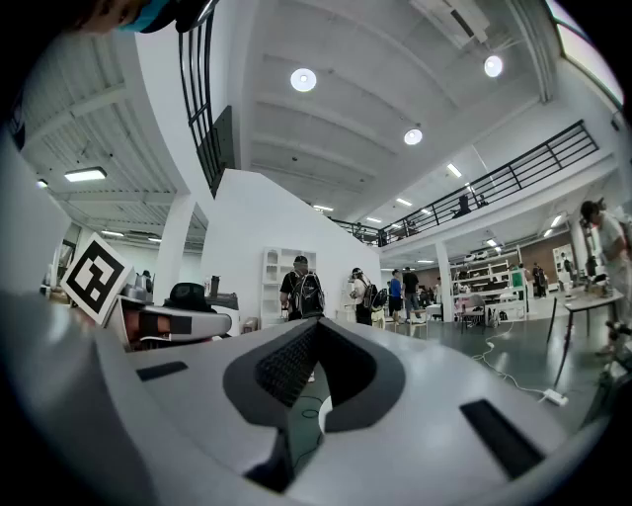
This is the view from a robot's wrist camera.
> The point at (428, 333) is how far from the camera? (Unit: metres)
approximately 2.890 m
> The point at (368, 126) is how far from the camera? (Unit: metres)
approximately 4.275 m
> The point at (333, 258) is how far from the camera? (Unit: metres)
approximately 3.347 m
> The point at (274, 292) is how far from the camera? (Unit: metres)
approximately 2.571 m
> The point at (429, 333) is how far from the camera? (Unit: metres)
approximately 2.862 m
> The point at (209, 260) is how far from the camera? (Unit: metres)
approximately 2.332 m
